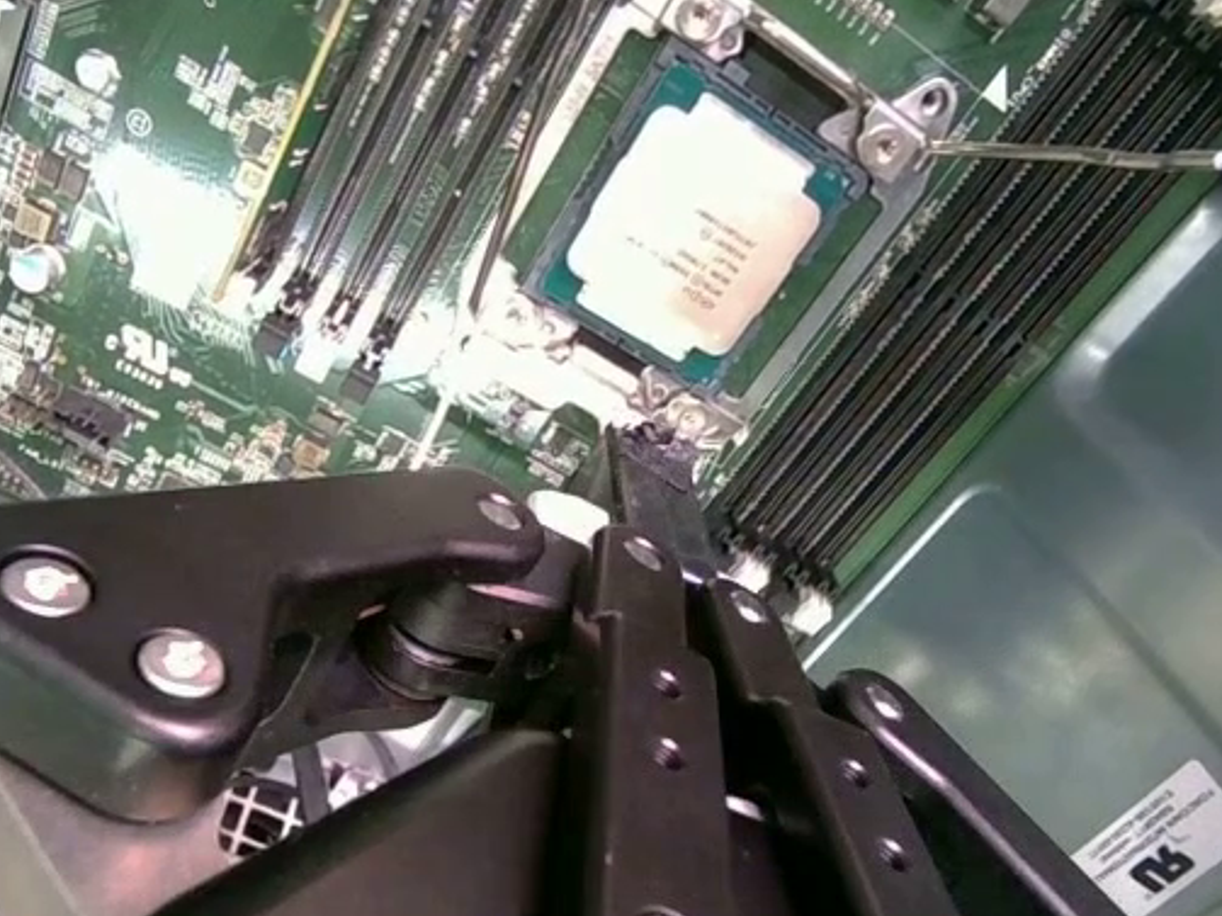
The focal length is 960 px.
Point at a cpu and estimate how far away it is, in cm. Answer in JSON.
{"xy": [705, 215], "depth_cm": 19.9}
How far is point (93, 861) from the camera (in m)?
0.07
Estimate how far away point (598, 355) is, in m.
0.22
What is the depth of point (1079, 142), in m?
0.20
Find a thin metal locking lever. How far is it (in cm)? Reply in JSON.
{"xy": [1079, 151], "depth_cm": 15.4}
